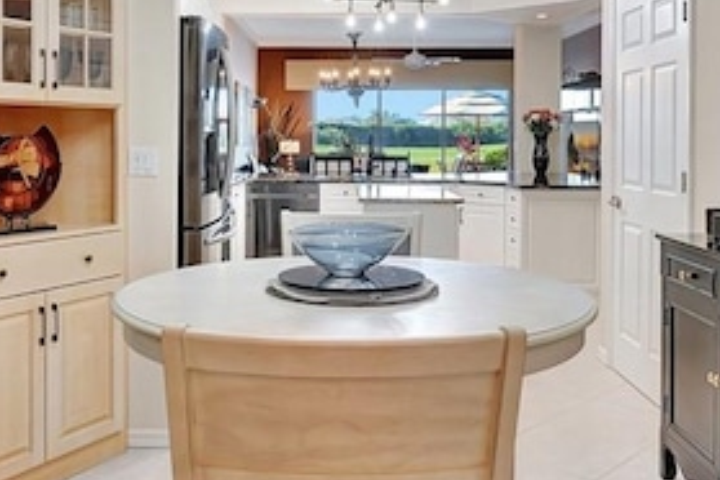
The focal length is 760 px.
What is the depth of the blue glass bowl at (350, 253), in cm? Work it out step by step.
Edge pixels: (292, 233), (408, 233)
True size ~ 26.8 cm
Size in the image = 408 - 292 = 116 px
Distance from the camera = focal length * true size / size in the image = 760 * 26.8 / 116 = 175.6 cm
